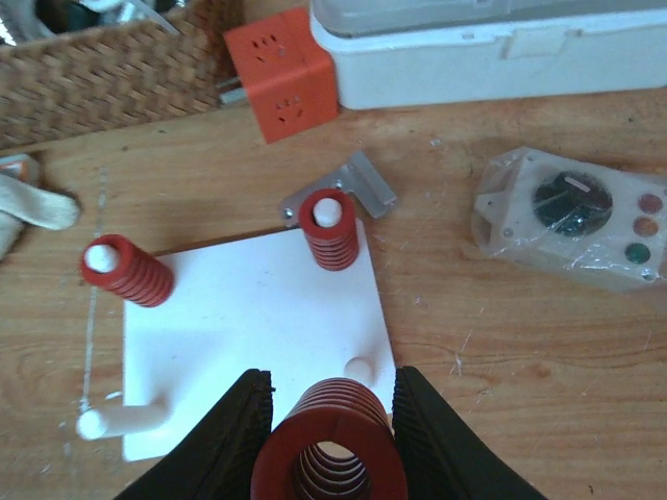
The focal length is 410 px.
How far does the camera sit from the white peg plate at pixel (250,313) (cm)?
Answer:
24.7 cm
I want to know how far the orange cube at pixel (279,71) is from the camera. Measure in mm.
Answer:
256 mm
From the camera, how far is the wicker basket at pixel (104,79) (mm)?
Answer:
270 mm
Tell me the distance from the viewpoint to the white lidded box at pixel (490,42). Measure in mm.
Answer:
242 mm
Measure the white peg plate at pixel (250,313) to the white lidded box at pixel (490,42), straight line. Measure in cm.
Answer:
21.9 cm
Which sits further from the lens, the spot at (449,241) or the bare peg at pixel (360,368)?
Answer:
The spot at (449,241)
